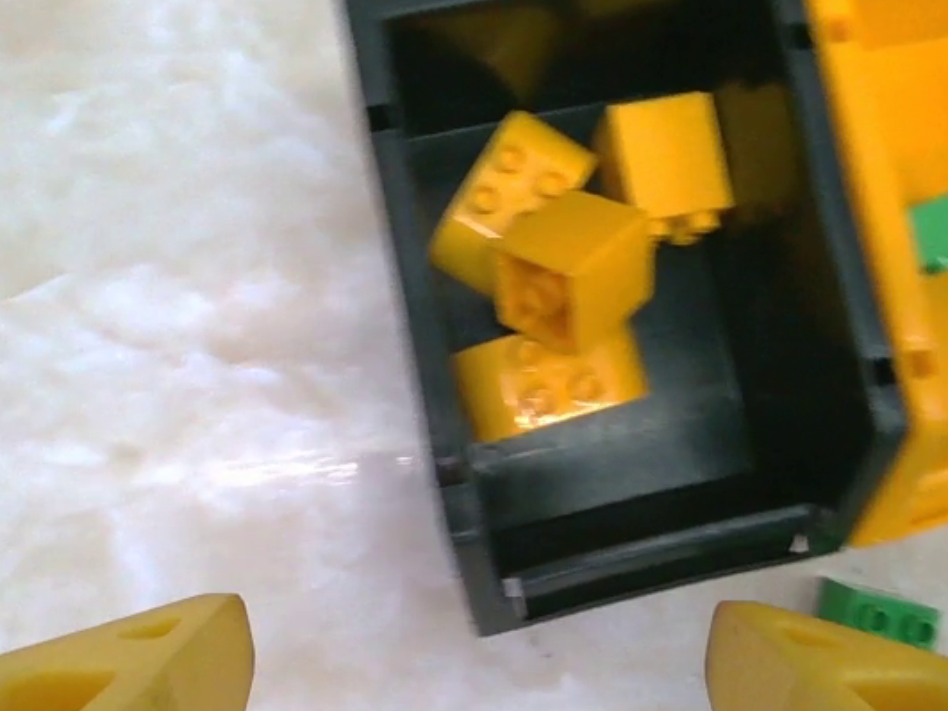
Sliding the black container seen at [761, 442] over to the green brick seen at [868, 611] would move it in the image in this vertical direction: down.
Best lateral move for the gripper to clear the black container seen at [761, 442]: left.
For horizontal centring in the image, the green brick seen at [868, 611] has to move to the left.
